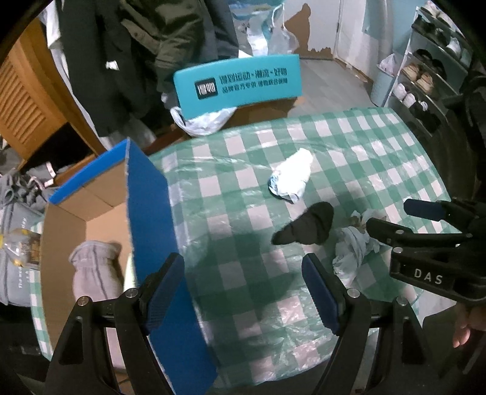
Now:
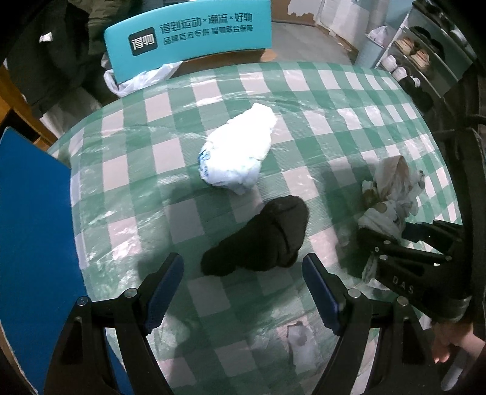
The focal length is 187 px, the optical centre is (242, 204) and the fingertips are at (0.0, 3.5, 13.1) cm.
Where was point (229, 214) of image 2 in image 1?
[286, 213]
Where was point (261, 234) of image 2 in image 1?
[308, 222]
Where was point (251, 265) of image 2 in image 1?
[302, 240]
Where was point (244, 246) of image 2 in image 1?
[299, 227]
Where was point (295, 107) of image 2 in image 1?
[323, 148]
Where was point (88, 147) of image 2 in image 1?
[183, 167]
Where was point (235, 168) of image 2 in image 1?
[293, 186]
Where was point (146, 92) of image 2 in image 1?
[225, 134]
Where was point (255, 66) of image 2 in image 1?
[296, 119]
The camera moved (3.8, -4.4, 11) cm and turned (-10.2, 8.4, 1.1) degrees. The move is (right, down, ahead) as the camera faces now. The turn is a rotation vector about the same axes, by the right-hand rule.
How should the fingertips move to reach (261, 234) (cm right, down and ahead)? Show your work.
Same point in image 1: (308, 222)
Lens distortion: small
Without the rotation = (308, 222) rotated by (10.2, -8.4, -1.1) degrees = (278, 188)
Parallax in y = 188 − 234 = -46 px
Pixels from centre = 188 − 204 = -16 px
Depth = (focal length × move down − pixels from centre × move ahead) ÷ parallax = (187 × (-4.4) − (-16) × 11) ÷ (-46) = (-822.8 − (-176)) ÷ (-46) = -646.8 ÷ (-46) = 14.1 cm
Right of the camera = (x − centre x) × depth ÷ focal length = (261 − 242) × 14.1 ÷ 187 = 1.4 cm
Down from the camera = (y − centre y) × depth ÷ focal length = (234 − 204) × 14.1 ÷ 187 = 2.3 cm
From the fingertips = (right, down, depth) − fingertips = (1.4, 2.3, 14.1) − (0.0, 3.5, 13.1) = (1.4, -1.2, 1.0) cm
Would the fingertips close on that exact spot? maybe
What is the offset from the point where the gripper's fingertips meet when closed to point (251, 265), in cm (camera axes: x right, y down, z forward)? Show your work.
Same point in image 1: (302, 240)
Lens distortion: small
Without the rotation = (302, 240) rotated by (10.2, -8.4, -1.1) degrees = (272, 205)
Parallax in y = 205 − 265 = -60 px
Pixels from centre = 205 − 204 = 1 px
Depth = (focal length × move down − pixels from centre × move ahead) ÷ parallax = (187 × (-4.4) − 1 × 11) ÷ (-60) = (-822.8 − 11) ÷ (-60) = -833.8 ÷ (-60) = 13.9 cm
Right of the camera ≈ 0.7 cm
Down from the camera ≈ 4.7 cm
From the fingertips = (right, down, depth) − fingertips = (0.7, 4.7, 13.9) − (0.0, 3.5, 13.1) = (0.7, 1.2, 0.8) cm
Would the fingertips close on that exact spot? maybe
